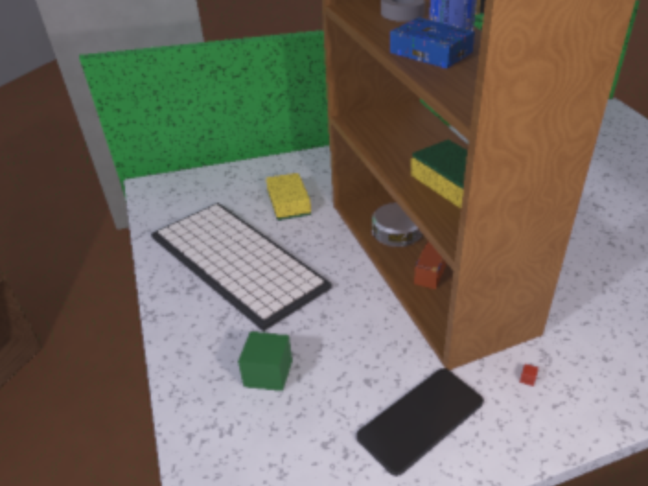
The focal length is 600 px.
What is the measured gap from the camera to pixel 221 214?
1.064 metres

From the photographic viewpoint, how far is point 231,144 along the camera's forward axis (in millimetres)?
1239

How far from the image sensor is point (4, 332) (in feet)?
6.558

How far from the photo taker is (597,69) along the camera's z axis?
1.867 ft

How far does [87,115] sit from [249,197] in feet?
4.143

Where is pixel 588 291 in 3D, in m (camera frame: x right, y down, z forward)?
(0.412, 0.075, 0.885)

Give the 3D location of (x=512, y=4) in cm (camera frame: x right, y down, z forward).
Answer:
(15.9, -20.1, 49.7)

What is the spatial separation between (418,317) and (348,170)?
0.321 meters

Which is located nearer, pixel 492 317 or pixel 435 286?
pixel 492 317

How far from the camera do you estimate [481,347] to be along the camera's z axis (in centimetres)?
77.8

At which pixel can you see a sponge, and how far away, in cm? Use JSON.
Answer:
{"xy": [288, 196], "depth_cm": 107.0}

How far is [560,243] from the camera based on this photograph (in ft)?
2.331

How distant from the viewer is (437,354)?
0.800 m

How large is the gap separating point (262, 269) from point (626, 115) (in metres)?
0.966

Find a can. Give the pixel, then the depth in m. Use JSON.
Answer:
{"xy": [394, 227], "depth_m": 0.962}

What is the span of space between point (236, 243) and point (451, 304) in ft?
1.362

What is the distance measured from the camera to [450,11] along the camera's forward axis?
726mm
